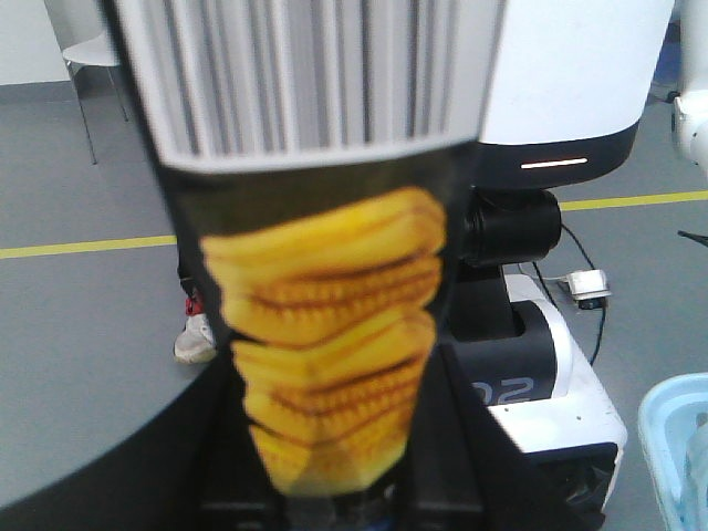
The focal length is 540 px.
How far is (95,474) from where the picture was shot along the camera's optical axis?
7.0 cm

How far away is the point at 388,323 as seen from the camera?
0.243ft

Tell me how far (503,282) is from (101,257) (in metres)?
1.43

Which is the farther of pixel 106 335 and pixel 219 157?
pixel 106 335

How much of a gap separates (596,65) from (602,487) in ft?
2.52

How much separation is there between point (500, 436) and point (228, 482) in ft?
0.14

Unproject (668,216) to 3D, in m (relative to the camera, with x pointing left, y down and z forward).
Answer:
(-1.188, -0.091, 1.991)

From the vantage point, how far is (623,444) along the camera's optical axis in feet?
3.17

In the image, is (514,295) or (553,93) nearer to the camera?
(553,93)

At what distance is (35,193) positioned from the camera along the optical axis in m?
2.28

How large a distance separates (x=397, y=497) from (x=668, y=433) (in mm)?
331

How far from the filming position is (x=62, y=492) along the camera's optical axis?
0.07m

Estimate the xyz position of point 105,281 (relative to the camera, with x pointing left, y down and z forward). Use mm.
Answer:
(770, 132, 1791)

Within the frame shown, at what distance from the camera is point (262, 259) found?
0.07 metres

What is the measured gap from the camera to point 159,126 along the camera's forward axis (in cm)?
6.2

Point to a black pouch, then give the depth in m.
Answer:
(333, 344), 0.072 m

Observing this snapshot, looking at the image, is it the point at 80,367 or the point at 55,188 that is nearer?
the point at 80,367

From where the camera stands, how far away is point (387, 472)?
86 mm
